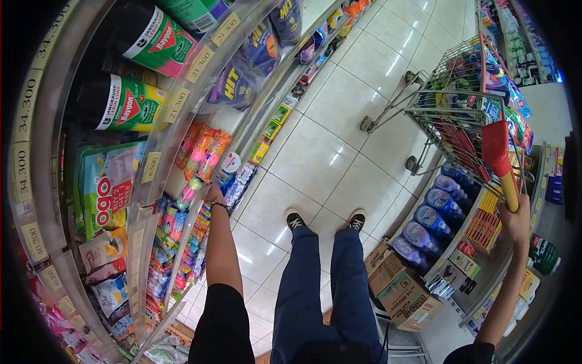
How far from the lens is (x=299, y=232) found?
1159 millimetres

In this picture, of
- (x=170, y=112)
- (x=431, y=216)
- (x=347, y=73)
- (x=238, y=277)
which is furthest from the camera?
(x=347, y=73)

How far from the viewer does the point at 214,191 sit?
60.7cm

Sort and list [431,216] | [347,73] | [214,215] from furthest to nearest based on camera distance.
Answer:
1. [347,73]
2. [431,216]
3. [214,215]

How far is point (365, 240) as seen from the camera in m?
1.19

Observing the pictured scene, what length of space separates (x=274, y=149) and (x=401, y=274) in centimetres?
105.9

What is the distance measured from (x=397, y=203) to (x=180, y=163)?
125.9 centimetres

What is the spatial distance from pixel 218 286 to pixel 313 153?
36.91 inches

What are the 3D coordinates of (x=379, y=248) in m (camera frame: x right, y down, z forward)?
(0.604, 0.489, 1.140)

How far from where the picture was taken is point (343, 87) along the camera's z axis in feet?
3.37

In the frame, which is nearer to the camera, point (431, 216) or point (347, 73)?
point (431, 216)

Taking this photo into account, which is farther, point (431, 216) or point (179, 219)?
point (431, 216)

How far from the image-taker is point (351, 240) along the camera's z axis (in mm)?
1040

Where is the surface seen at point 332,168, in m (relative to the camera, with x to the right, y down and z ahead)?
(0.244, -0.061, 1.142)

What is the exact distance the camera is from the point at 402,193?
1.12 meters

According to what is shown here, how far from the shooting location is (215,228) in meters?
0.45

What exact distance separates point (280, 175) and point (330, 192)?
0.33 metres

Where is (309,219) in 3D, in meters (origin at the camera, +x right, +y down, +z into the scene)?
(0.099, 0.258, 1.168)

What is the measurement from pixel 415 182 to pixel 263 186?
42.09 inches

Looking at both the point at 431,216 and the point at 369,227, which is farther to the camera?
the point at 369,227

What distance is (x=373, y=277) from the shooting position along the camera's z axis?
1.02m

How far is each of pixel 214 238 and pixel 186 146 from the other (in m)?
0.26

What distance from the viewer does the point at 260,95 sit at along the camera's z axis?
0.45 meters
